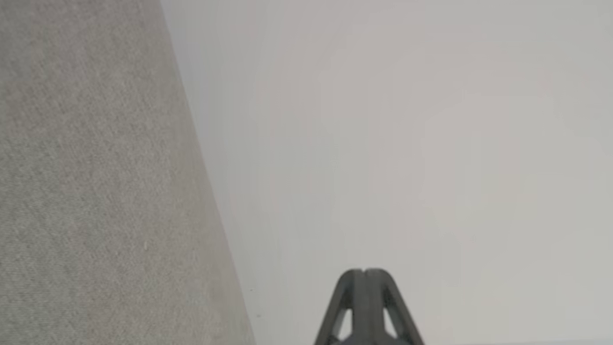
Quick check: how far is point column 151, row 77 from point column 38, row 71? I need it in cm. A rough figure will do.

9 cm

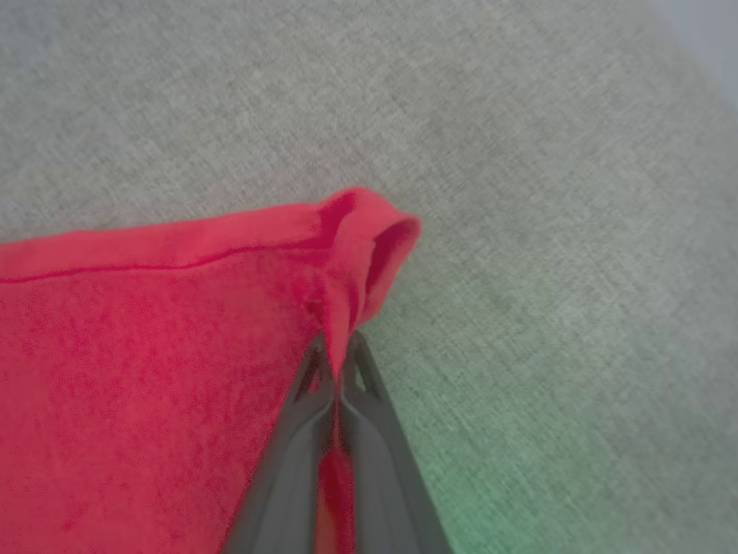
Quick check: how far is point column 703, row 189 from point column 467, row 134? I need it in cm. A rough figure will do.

9 cm

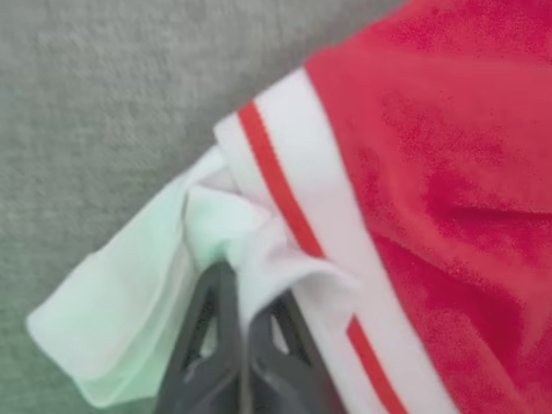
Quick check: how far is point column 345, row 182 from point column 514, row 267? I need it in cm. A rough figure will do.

4 cm

